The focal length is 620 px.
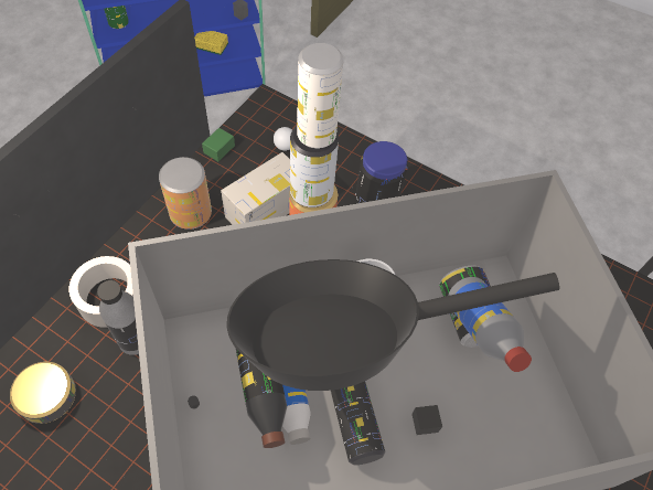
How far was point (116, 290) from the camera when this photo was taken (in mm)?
822

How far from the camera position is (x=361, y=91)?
2.346 meters

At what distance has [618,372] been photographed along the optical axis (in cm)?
81.7

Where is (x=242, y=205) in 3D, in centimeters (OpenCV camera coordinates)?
(-13.8, -6.3, 101.2)

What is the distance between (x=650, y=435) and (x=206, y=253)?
612mm

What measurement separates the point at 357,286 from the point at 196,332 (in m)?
0.281

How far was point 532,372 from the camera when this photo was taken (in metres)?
0.964

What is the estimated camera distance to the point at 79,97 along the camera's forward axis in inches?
43.12

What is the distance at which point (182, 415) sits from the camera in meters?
0.897

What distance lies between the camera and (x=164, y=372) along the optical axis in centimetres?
86.2

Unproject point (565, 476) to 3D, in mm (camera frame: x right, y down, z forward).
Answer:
(257, 250, 669)

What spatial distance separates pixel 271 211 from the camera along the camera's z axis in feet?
3.464

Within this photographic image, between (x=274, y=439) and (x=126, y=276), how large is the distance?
0.369 m

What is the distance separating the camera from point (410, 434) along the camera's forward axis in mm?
901

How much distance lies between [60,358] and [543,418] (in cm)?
73.6

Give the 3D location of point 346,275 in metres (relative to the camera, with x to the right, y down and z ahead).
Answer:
(0.028, 0.043, 0.871)

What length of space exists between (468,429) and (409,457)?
0.098m
